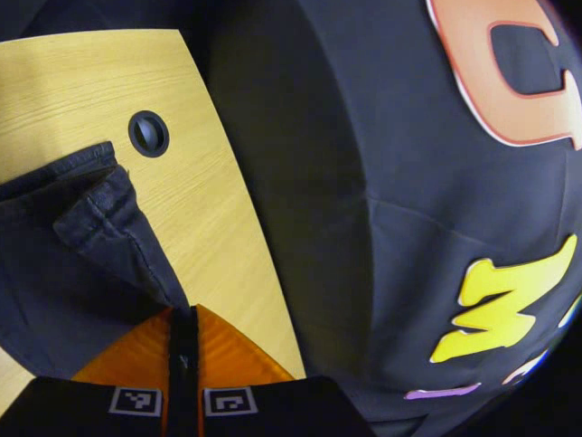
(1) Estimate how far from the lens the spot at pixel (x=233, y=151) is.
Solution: Approximately 15.6 inches.
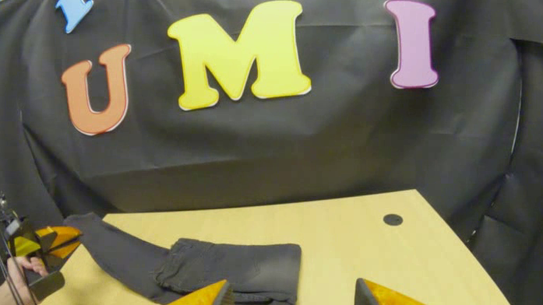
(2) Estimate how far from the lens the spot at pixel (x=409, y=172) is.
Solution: Approximately 28.4 inches.
